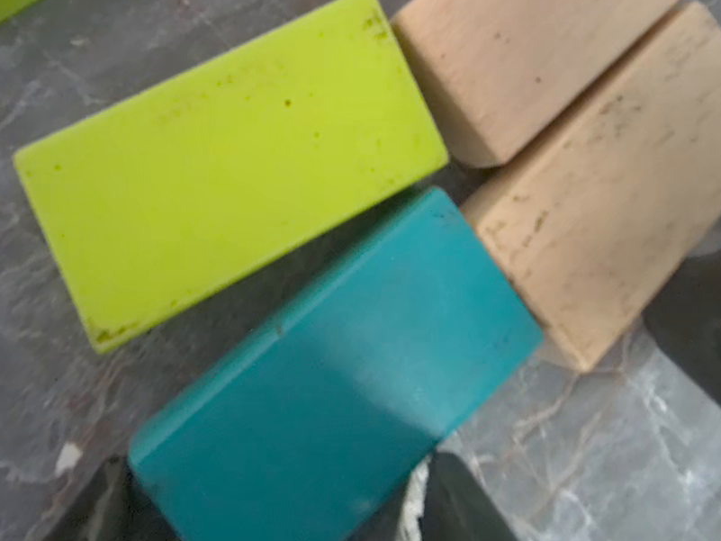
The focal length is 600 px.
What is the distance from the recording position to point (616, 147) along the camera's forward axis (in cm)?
10.9

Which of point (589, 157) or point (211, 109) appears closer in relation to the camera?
point (211, 109)

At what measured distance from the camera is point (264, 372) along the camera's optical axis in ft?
0.290

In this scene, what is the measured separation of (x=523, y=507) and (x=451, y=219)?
0.177 ft

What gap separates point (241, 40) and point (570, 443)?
3.58 inches

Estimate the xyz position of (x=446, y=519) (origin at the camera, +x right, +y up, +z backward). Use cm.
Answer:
(1.0, -2.9, -8.7)

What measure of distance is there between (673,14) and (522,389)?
0.069m

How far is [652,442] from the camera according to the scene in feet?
0.424

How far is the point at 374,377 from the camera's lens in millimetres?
94

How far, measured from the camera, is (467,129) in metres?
0.102

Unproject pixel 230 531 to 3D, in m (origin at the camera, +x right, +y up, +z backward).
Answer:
(-0.019, -0.033, -0.089)

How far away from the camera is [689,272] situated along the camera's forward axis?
0.111 meters

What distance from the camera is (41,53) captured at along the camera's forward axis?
0.090m

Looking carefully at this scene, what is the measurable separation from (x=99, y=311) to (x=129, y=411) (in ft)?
0.074

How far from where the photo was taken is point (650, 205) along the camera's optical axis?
0.112 m

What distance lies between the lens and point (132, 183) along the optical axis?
0.272ft

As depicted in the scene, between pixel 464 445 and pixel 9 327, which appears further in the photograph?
pixel 464 445

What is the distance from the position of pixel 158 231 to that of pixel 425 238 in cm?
4.0

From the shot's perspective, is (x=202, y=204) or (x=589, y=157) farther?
(x=589, y=157)

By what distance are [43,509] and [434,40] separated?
94 millimetres

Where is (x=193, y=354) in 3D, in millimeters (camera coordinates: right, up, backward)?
(-28, -13, -102)
